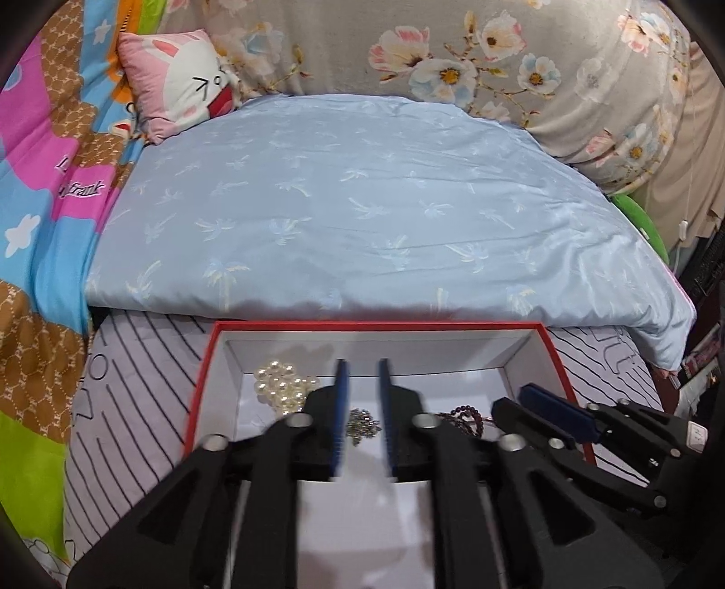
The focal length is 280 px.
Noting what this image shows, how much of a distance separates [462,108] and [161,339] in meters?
1.018

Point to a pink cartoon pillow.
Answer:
[181, 77]

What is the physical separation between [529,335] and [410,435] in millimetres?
159

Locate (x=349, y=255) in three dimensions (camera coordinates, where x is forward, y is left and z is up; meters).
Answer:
(0.248, 0.012, 0.035)

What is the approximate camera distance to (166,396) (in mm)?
168

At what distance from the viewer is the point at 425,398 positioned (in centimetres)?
19.9

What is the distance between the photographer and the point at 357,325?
165 millimetres

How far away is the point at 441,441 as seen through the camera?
0.221 ft

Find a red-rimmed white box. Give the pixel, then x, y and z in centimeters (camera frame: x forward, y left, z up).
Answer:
(547, 346), at (16.9, -13.5, -3.8)

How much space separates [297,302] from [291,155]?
11.72 inches

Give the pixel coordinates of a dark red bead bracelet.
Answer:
(467, 415)

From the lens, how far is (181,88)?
42.3cm

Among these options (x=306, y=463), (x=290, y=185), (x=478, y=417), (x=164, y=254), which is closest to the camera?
(x=306, y=463)

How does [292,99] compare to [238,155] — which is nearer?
[238,155]

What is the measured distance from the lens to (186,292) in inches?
7.89

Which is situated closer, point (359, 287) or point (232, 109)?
point (359, 287)

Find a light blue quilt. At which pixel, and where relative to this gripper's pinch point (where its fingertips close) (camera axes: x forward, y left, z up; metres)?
(363, 218), offset (0.160, -0.001, 0.116)

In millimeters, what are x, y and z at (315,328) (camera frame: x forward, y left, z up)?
(162, 28, -20)

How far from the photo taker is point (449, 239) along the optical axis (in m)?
0.285

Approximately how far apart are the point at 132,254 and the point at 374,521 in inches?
12.57

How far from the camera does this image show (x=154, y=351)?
191 millimetres
